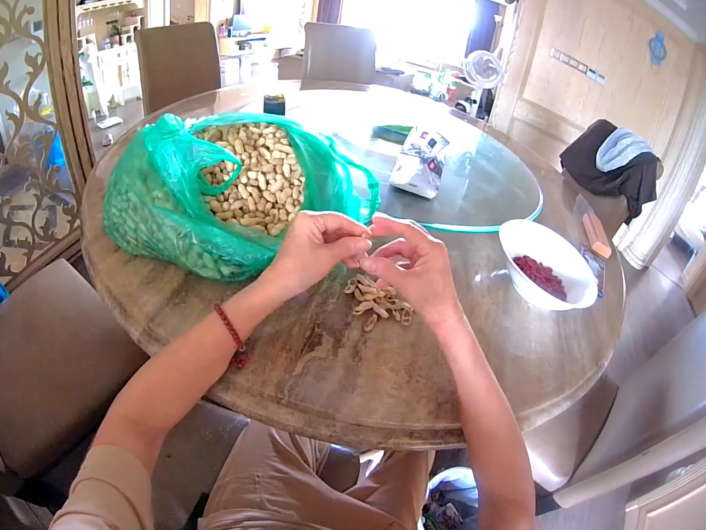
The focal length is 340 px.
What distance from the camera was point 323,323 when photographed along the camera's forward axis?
40.8 centimetres

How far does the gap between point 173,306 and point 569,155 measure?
1.679 meters

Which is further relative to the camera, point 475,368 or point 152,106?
point 152,106

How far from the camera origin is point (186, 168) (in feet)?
1.211

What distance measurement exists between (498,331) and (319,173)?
0.341 m

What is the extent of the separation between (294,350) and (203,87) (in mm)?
1457

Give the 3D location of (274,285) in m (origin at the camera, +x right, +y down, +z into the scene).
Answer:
(-0.077, 0.020, 0.324)

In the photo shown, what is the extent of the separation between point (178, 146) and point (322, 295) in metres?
0.268

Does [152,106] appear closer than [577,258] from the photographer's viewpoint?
No

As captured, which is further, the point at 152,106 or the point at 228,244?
the point at 152,106

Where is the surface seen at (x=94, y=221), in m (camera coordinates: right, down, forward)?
(-0.457, -0.083, 0.469)

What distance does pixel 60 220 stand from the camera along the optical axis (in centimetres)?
142.4

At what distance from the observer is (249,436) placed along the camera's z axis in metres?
0.533

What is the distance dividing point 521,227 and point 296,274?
438 millimetres

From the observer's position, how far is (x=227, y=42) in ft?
11.696

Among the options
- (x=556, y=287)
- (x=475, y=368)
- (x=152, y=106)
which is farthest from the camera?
(x=152, y=106)

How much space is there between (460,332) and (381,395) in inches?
4.32

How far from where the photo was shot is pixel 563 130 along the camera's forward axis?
6.825 ft

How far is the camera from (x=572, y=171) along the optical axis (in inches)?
49.66

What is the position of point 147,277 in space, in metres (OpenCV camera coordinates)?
(-0.283, 0.015, 0.405)

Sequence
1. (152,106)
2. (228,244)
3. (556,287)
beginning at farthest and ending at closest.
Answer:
(152,106), (556,287), (228,244)

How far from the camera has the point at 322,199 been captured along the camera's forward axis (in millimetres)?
445

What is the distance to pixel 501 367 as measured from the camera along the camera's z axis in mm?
402
